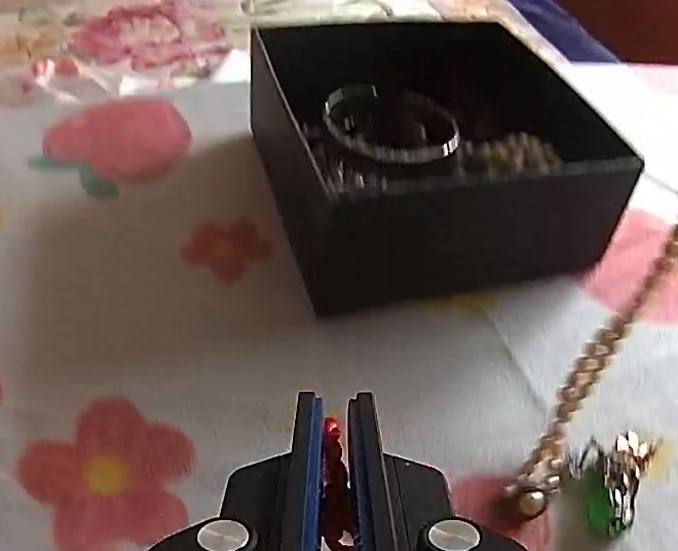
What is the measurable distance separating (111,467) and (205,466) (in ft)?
0.096

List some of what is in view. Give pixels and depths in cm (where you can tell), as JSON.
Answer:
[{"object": "clear bangle", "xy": [391, 127]}, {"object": "flower-and-strawberry printed white sheet", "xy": [91, 297], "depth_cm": 22.3}, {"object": "open black rectangular box", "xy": [441, 163]}, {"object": "small green-and-gold trinket", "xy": [617, 482], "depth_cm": 18.2}]

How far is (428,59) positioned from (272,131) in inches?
3.86

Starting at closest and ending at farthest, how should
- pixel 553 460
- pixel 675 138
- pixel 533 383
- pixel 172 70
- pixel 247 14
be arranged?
pixel 553 460, pixel 533 383, pixel 675 138, pixel 172 70, pixel 247 14

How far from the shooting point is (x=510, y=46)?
28.6cm

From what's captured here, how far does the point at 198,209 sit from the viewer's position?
0.262 meters

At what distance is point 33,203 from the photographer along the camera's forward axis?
0.257 meters

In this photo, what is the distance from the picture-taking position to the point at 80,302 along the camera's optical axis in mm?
221

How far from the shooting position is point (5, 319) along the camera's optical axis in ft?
0.693

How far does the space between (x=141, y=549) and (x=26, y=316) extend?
0.333ft

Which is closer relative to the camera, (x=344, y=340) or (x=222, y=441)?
(x=222, y=441)

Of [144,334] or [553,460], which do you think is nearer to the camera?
[553,460]

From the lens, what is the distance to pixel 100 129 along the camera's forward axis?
11.74 inches

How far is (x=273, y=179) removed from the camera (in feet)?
0.865

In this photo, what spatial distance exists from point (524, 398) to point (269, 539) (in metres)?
0.145

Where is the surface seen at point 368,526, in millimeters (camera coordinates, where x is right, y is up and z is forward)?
(4, -35, 84)

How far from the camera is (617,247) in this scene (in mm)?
267

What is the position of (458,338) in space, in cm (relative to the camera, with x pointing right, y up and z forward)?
(4.3, -2.3, 22.4)
